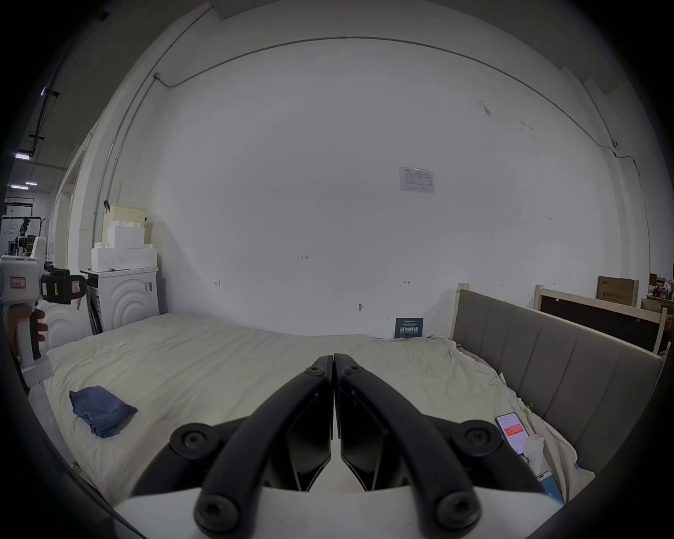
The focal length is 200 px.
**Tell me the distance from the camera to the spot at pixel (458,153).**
41.4 inches.

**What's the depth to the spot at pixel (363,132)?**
43.4 inches.

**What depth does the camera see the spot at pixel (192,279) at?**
49.7 inches.

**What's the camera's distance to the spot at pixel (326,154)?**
44.5 inches.

